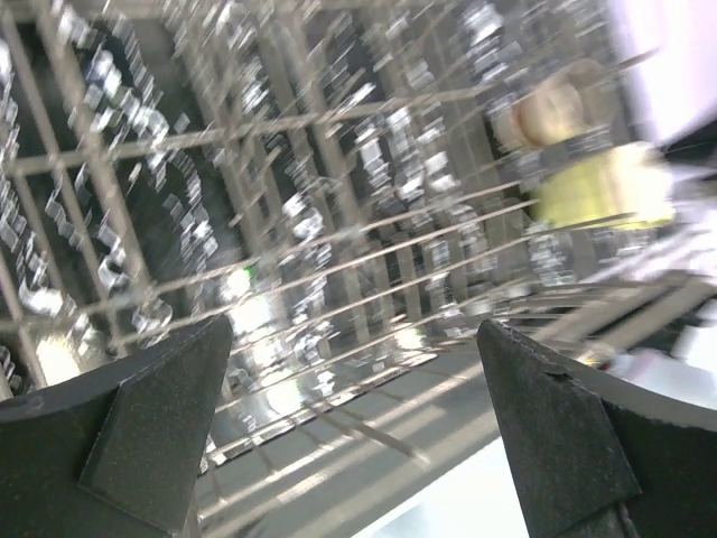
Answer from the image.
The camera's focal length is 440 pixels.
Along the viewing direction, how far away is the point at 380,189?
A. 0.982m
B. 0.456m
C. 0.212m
B. 0.456m

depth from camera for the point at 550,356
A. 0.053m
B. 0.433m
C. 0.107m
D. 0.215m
C. 0.107m

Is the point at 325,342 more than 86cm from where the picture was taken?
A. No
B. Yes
A. No

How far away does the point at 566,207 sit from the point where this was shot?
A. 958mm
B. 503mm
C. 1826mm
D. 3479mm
B. 503mm

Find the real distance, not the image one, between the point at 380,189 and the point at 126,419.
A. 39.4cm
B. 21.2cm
A. 39.4cm

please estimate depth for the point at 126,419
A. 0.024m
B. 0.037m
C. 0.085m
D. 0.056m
C. 0.085m

